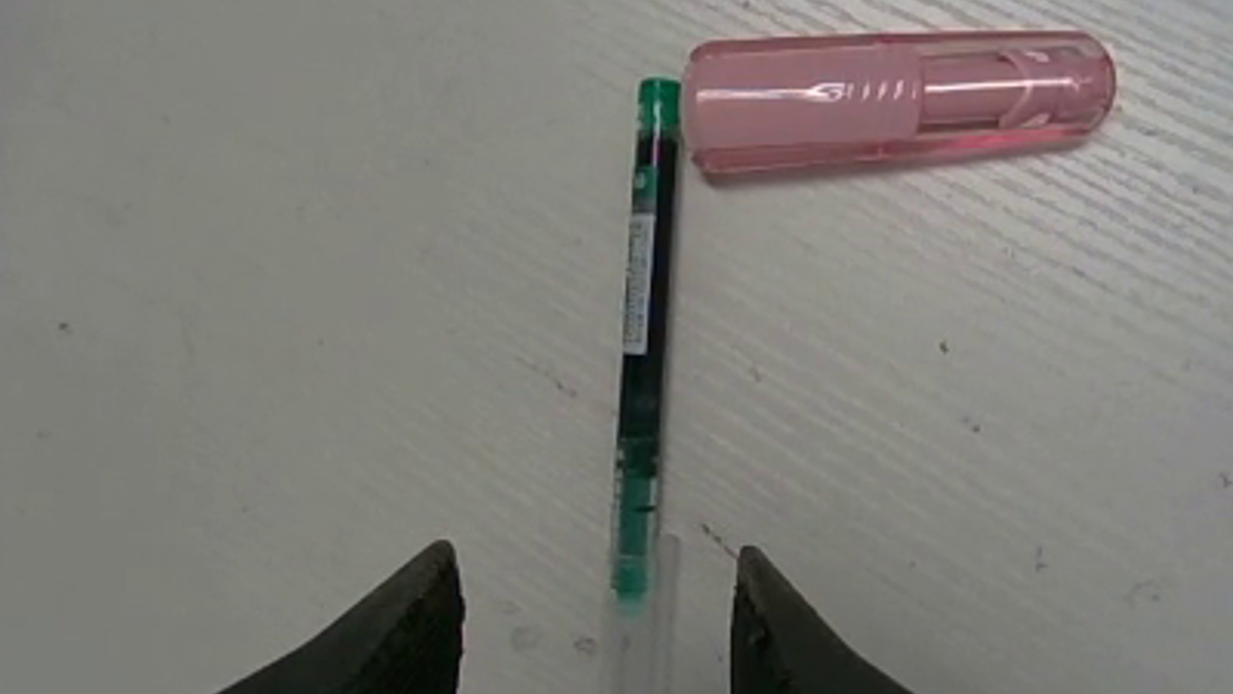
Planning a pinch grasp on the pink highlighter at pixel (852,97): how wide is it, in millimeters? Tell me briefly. To fit around the pink highlighter at pixel (852,97), the fingers should spread 26 millimeters.
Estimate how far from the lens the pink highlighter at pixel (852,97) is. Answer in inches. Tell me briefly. The pink highlighter at pixel (852,97) lies at roughly 9.5 inches from the camera.
